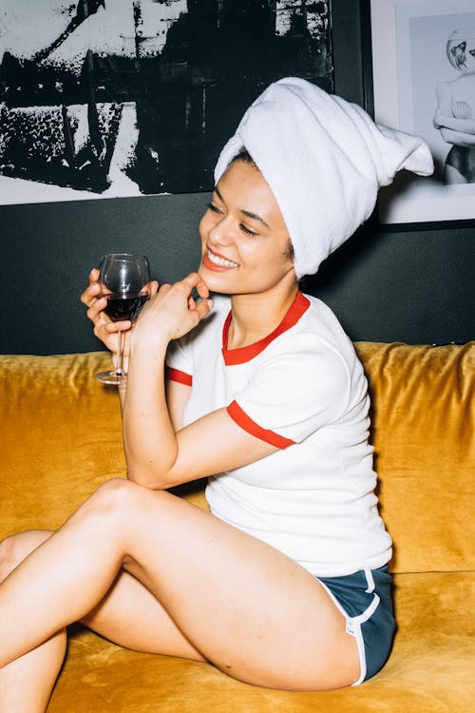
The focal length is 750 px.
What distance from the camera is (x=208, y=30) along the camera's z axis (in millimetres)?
2289

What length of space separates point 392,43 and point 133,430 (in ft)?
5.00

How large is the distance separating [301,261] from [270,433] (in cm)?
38

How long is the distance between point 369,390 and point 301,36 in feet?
3.61

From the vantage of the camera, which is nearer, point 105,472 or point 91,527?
point 91,527

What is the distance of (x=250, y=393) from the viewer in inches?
56.8

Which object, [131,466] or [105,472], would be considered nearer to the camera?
[131,466]

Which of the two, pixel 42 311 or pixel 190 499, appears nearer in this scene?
pixel 190 499

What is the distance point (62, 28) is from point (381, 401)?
4.89 feet

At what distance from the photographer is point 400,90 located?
228cm

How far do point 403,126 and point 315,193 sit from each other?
951 millimetres

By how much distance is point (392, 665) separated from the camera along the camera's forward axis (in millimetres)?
1607

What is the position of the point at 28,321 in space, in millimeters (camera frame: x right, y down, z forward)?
(-690, -114, 2482)

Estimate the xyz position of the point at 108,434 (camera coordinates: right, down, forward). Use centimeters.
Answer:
(-35, 21, 204)

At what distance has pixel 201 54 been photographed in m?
2.30

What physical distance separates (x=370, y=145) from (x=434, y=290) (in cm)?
96

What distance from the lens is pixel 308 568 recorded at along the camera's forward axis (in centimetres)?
152

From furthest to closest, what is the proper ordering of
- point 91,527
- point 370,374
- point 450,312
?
point 450,312, point 370,374, point 91,527

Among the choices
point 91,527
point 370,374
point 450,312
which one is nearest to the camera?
point 91,527

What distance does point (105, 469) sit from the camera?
2.04 m

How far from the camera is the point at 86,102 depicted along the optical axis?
235 cm

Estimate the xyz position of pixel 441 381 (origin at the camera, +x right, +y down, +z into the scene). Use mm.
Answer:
(539, 67, 1993)

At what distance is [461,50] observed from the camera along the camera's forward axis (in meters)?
2.25
